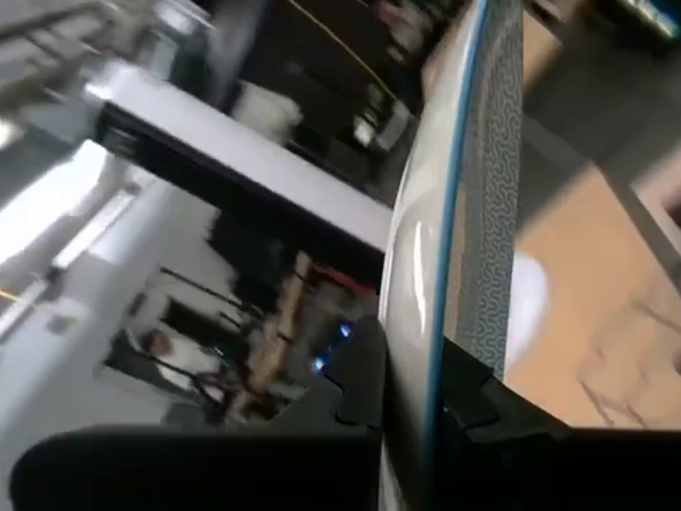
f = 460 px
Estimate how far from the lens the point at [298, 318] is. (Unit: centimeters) 357.2
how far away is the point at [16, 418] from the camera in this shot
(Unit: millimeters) 3183
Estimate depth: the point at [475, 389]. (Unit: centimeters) 6.9
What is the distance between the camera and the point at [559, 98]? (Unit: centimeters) 283.5
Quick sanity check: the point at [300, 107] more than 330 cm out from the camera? Yes.
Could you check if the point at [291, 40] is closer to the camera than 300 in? Yes.
